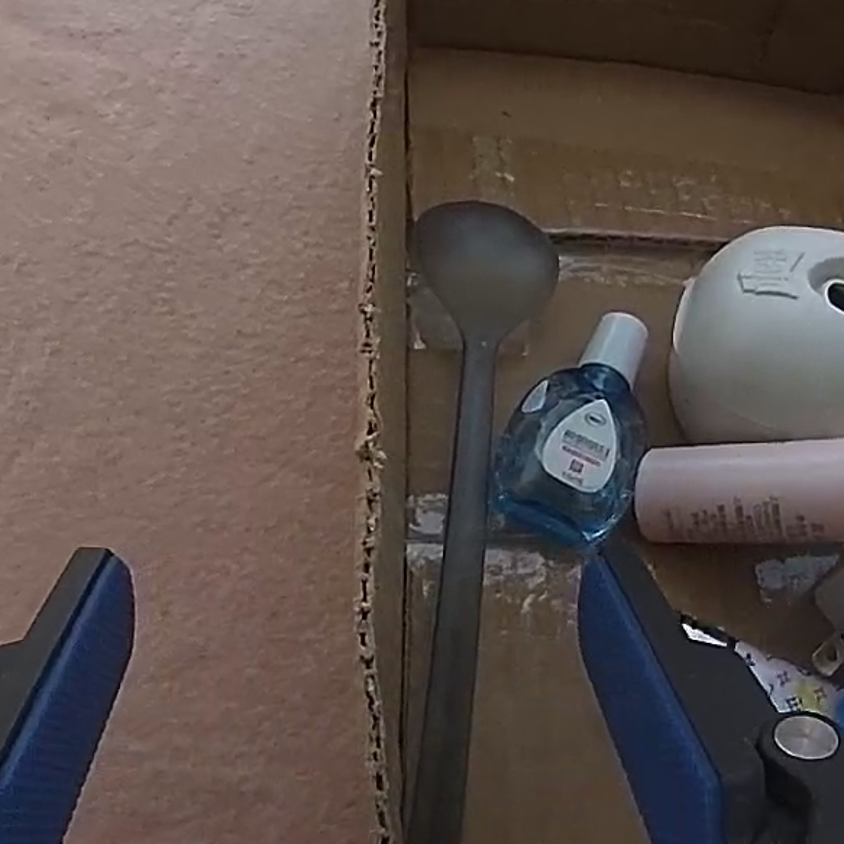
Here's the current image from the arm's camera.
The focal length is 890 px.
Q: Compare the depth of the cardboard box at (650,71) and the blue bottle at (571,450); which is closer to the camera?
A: blue bottle
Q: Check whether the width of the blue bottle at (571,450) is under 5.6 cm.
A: Yep.
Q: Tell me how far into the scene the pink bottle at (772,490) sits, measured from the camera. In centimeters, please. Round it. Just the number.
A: 16
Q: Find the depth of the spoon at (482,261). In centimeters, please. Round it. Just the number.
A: 22
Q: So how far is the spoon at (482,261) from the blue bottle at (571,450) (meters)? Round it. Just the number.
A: 0.06
